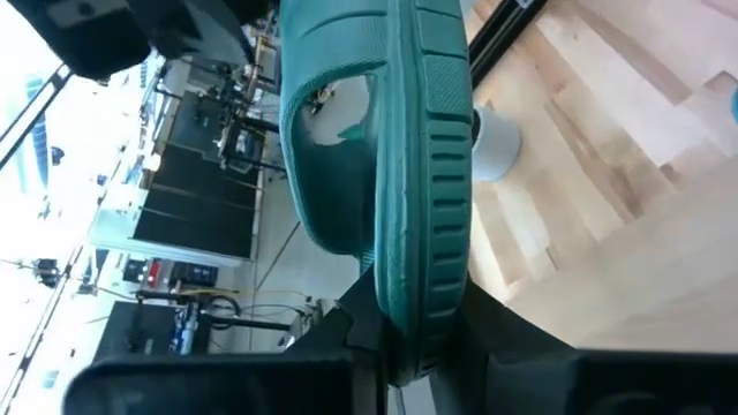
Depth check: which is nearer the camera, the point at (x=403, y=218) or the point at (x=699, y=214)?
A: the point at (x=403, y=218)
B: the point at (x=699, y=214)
A
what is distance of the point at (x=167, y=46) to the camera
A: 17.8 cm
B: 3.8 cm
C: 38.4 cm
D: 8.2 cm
A
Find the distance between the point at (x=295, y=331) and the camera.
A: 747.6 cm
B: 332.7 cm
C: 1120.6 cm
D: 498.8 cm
B
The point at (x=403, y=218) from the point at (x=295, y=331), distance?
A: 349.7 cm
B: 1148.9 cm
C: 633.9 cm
A
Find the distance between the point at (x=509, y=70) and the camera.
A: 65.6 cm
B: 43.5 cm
A
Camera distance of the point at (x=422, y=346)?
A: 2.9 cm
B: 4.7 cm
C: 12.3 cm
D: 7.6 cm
D
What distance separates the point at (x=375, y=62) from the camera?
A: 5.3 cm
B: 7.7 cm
B
